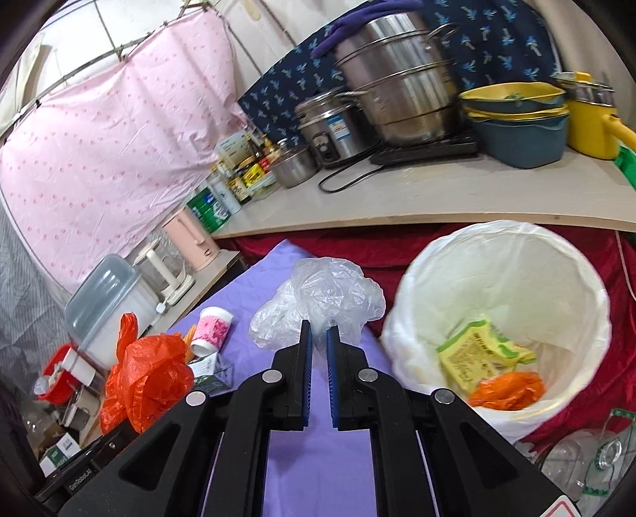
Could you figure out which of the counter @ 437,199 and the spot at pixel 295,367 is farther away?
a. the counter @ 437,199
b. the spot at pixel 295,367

a

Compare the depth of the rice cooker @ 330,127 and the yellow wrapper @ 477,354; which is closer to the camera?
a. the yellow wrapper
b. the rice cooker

a

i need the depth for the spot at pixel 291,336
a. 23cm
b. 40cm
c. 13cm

c

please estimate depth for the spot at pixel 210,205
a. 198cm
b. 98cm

b

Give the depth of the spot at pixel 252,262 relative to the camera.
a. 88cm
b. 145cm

a

